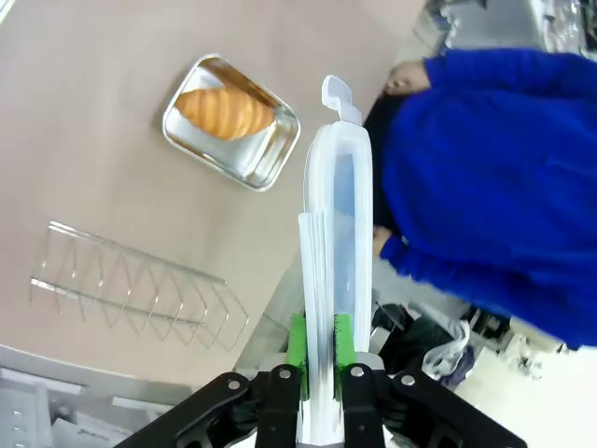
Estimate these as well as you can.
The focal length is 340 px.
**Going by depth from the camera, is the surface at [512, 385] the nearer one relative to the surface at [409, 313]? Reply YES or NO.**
NO

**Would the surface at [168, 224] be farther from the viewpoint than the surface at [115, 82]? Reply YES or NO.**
YES

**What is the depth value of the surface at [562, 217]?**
38.5 cm

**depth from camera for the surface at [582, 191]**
35.8 cm

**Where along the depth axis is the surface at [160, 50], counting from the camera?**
37.2 cm

